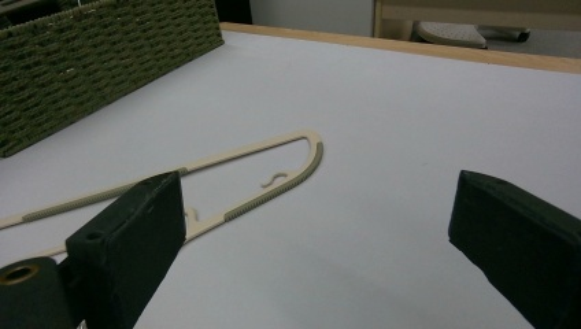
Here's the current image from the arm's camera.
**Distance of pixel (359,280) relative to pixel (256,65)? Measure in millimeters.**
370 mm

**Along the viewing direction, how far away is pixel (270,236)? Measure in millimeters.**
223 mm

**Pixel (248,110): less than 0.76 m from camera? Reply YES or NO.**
YES

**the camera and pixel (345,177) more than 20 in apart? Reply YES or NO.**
NO

